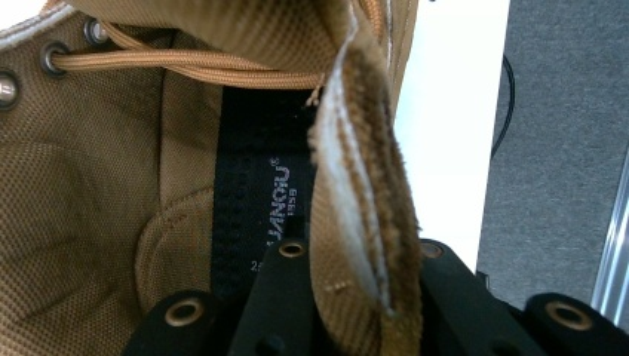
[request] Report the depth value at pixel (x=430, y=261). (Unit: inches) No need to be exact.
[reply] 3
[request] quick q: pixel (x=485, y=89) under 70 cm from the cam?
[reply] yes
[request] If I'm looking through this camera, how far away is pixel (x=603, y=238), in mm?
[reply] 894
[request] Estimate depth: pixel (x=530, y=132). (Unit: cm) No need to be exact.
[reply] 86
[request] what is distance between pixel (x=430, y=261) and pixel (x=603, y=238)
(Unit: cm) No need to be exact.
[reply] 114
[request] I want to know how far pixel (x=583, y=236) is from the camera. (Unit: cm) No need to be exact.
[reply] 90
